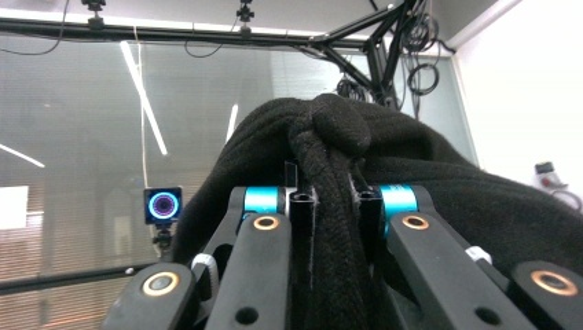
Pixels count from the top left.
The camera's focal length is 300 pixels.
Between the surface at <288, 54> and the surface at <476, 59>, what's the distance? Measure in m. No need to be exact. ~2.2 m.
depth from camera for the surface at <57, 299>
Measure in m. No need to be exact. ~2.1 m.
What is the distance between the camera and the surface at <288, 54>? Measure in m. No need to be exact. ~2.9 m.
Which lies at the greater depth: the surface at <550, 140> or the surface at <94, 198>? The surface at <550, 140>.
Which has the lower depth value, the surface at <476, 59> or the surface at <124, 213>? The surface at <124, 213>.
